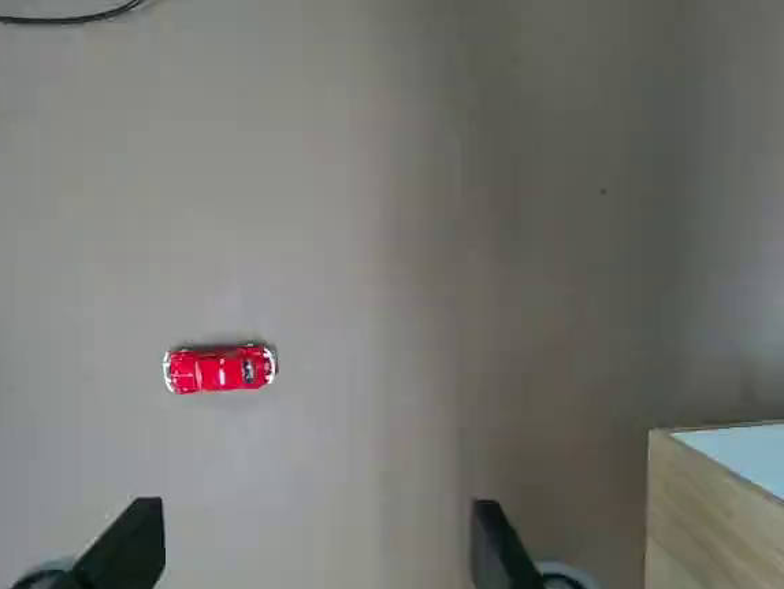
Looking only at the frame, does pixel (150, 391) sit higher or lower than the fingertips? Pixel (150, 391) is higher in the frame.
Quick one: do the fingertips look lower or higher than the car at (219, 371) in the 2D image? In the 2D image, the fingertips appear lower than the car at (219, 371).
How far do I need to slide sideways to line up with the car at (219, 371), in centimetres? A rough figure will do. It's 13 cm to the left.
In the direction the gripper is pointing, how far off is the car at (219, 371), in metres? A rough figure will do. Around 0.38 m to go.
